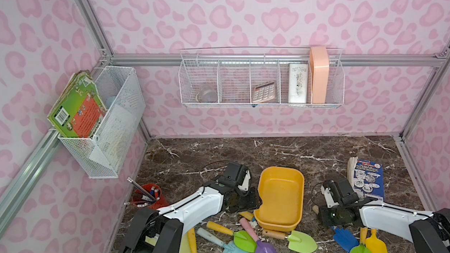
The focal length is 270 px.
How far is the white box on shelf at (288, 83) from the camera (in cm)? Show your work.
Actual size ≈ 13.8 cm
Edges: (288, 103), (289, 63)
Size in pixels = √((289 − 288)² + (103 − 63)²) = 40 px
Depth = focal length × actual size / size in pixels = 270 × 13.8 / 40 = 93.2 cm
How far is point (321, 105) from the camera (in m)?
0.95
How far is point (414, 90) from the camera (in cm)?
109.8
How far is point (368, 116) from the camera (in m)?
1.20
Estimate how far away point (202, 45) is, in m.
0.95
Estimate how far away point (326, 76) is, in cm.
84.7
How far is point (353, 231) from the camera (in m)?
0.94
